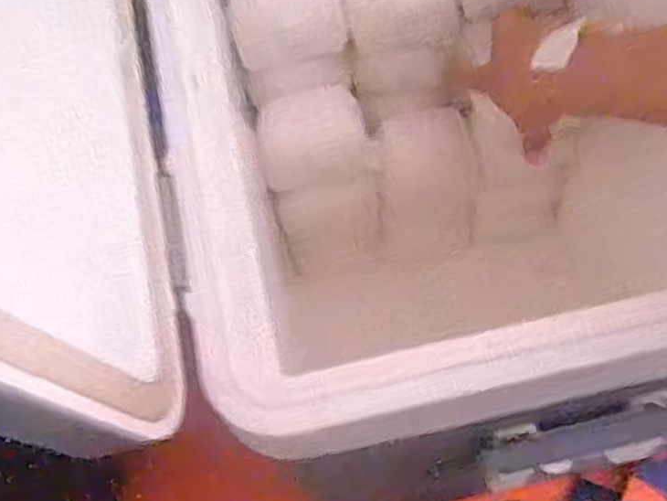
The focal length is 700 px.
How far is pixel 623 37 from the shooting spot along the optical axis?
0.409 metres

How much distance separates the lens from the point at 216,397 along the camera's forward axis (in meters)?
0.267

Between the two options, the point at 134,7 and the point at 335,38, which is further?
the point at 335,38

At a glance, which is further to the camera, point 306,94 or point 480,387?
point 306,94

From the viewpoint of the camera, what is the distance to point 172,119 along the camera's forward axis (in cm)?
34.1

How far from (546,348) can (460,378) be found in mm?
41

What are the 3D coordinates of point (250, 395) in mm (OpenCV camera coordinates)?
(-33, 58, 273)

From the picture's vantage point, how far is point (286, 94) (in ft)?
1.770

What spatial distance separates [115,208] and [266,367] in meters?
0.089

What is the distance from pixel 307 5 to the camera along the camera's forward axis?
52.8 centimetres

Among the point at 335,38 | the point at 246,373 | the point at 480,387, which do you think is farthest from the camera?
the point at 335,38

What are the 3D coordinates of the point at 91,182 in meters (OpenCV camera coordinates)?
(-0.099, -0.027, 0.296)

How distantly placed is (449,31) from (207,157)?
283mm

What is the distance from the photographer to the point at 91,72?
1.063 feet

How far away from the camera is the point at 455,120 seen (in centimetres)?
56.8

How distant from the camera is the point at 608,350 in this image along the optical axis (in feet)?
0.998

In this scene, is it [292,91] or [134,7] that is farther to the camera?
[292,91]

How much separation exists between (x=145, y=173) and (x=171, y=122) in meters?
0.036

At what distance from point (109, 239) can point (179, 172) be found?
2.13 inches

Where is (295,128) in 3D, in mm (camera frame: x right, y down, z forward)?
(-28, -90, 549)

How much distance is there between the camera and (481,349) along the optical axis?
30.7cm

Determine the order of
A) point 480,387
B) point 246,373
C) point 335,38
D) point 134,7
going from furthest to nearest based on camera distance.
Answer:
point 335,38, point 134,7, point 480,387, point 246,373

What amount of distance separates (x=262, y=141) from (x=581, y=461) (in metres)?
0.367
